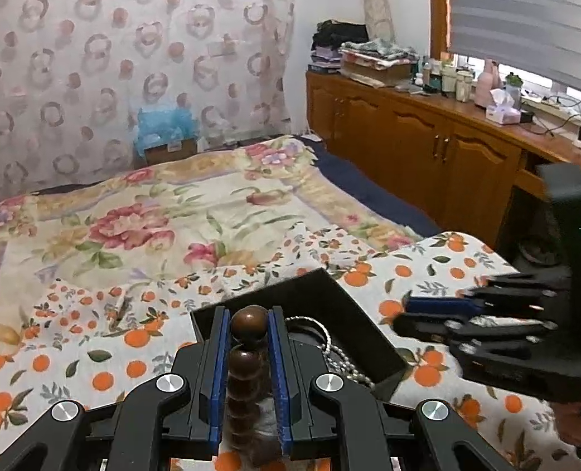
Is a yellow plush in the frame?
no

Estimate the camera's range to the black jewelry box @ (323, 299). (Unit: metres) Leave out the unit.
0.32

